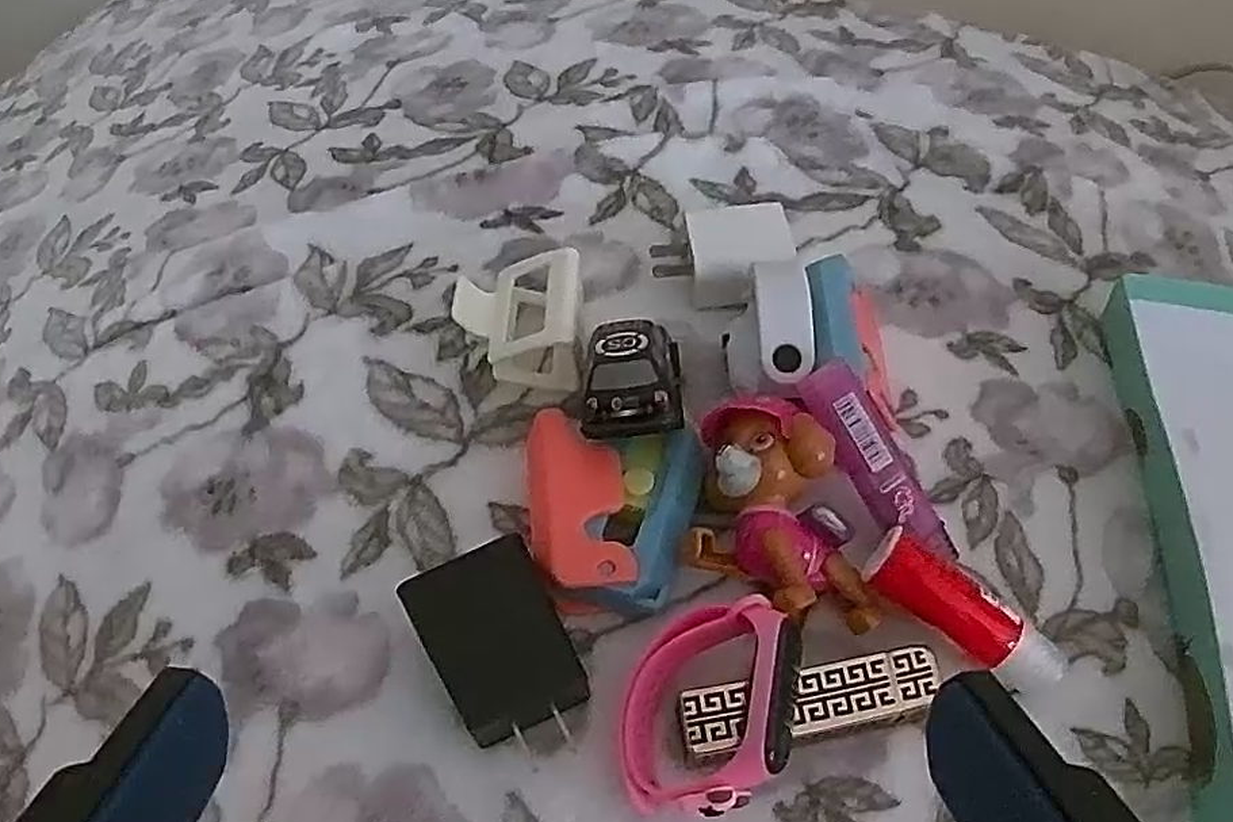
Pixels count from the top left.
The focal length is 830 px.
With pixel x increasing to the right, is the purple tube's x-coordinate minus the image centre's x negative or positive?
positive
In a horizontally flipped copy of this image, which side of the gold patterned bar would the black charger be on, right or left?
right
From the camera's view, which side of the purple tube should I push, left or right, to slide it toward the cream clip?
right
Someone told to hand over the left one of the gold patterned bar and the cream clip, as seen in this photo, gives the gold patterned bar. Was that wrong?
yes
